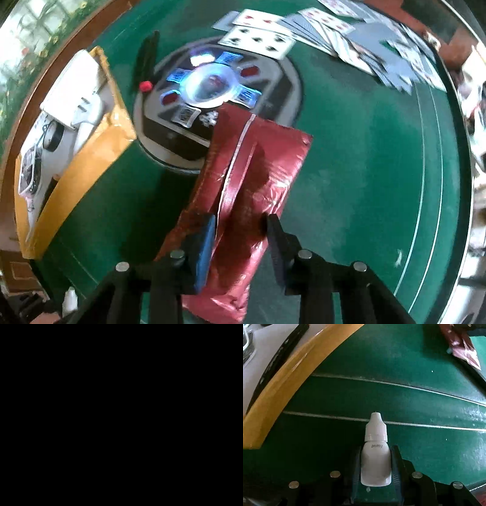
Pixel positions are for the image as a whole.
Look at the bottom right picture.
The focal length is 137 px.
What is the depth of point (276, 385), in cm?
9.1
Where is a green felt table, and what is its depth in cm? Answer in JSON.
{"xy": [399, 396], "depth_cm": 15.0}
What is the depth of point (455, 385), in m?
0.175
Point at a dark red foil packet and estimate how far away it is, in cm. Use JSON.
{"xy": [467, 354], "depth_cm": 17.1}
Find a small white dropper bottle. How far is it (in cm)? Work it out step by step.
Position in the image: (375, 458)
Edges: (362, 450), (389, 450)
Apparent size = 389 - 362 = 27 px
True size ~ 2.3 cm
Distance = focal length * true size / apparent size = 137 * 2.3 / 27 = 11.7 cm
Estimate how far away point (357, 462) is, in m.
0.096
